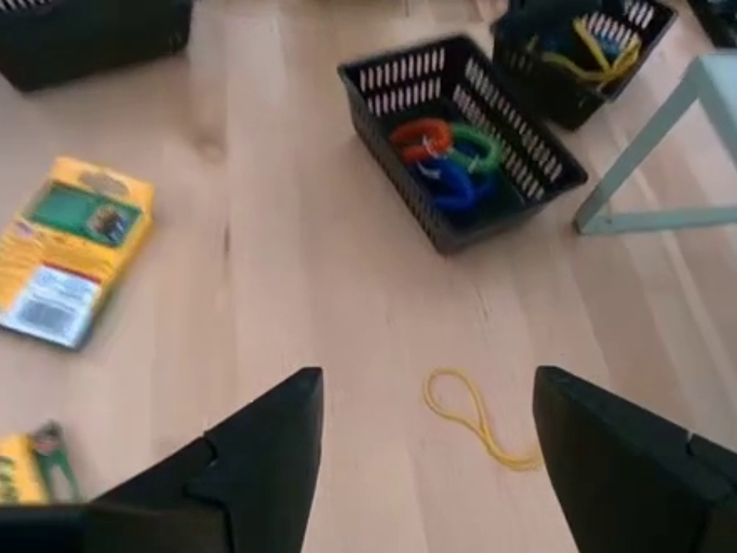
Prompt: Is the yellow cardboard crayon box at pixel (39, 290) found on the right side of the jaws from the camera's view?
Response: Nope

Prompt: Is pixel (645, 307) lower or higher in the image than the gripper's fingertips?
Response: In the image, pixel (645, 307) appears higher than the gripper's fingertips.

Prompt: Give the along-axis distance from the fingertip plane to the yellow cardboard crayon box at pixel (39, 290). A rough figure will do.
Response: Projected onto the approach axis, the distance from the fingertips to the yellow cardboard crayon box at pixel (39, 290) comes to 8 inches.

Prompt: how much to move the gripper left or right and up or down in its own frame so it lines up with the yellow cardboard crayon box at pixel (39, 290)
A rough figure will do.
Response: Aligning the claw with the yellow cardboard crayon box at pixel (39, 290) in the gripper's own frame takes 8 inches to the left and 2 inches down.

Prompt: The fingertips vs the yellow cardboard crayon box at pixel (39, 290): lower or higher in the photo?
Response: In the photo, the fingertips appear lower than the yellow cardboard crayon box at pixel (39, 290).

